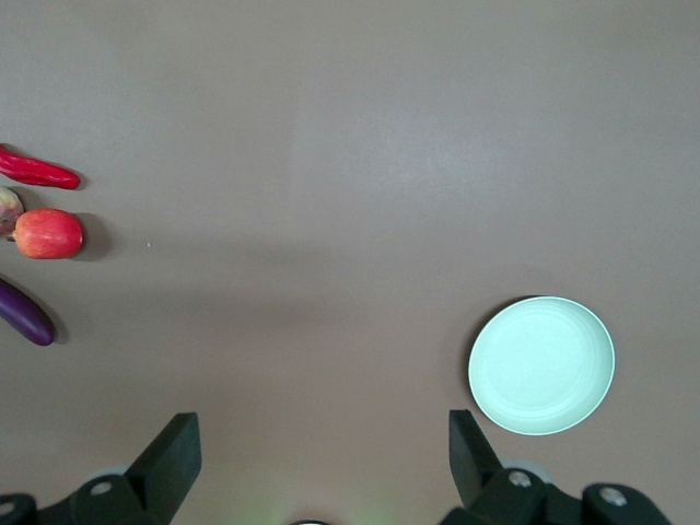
Which would hide a smaller part of the camera image when carried close to the lens, the green plate at x=543, y=356 or the red apple at x=47, y=232?
the red apple
Say someone nudges the red chili at x=27, y=170 straight away from the middle of the picture. Would it slide left or right?
left
